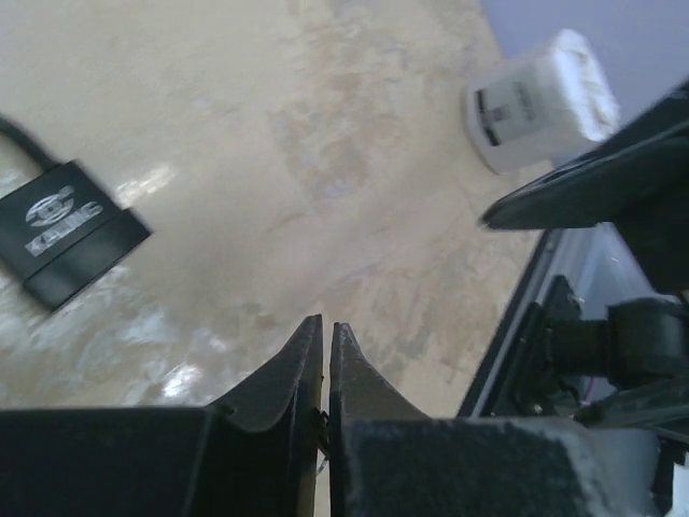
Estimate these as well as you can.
Prompt: Which has the lower depth value, the surface at (377, 458) or the surface at (218, 290)?
Response: the surface at (377, 458)

Prompt: Along the viewing direction, how far away is the surface at (197, 165) (centimeters)?
Response: approximately 25.2 centimetres

Prompt: Under 11 centimetres from the camera, the surface at (238, 290)?
Response: no

